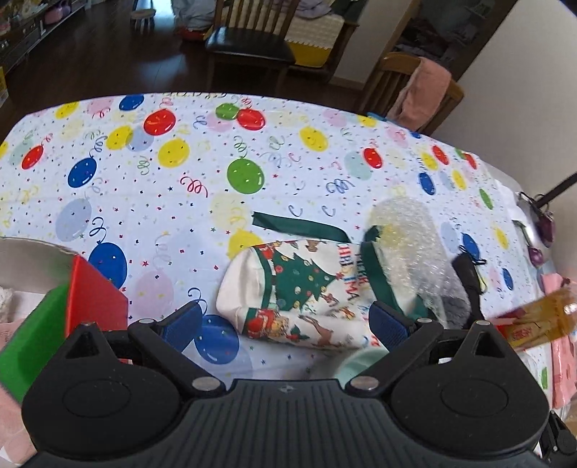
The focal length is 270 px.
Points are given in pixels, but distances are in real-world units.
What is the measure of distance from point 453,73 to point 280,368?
2989 mm

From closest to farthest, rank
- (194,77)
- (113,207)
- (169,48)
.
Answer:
(113,207) → (194,77) → (169,48)

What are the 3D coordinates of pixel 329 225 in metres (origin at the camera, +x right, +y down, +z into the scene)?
(0.048, -0.016, 0.290)

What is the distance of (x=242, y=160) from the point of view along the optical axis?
307 mm

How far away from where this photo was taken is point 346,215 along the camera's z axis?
1.028ft

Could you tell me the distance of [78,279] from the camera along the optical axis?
0.370 ft

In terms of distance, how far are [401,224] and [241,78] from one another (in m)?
1.561

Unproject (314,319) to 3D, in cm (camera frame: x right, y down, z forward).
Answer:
(2.1, 5.8, 19.2)

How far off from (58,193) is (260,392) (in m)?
0.318

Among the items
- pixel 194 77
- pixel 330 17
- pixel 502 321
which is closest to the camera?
pixel 502 321

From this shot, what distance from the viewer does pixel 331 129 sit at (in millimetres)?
378

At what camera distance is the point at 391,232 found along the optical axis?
28.3 centimetres

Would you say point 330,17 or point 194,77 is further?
point 194,77

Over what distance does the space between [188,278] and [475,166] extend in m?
0.616

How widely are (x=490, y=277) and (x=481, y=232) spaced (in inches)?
3.36

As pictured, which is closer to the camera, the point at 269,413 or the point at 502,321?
the point at 269,413

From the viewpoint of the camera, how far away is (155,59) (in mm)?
1481

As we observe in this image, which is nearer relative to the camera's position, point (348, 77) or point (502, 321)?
point (502, 321)

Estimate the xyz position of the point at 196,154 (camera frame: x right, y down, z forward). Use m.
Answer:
(-0.105, -0.101, 0.294)

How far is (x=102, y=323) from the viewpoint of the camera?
142 millimetres

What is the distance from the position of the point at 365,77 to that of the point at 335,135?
1.850m

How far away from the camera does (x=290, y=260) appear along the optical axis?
242mm

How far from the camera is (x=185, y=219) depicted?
0.256 metres
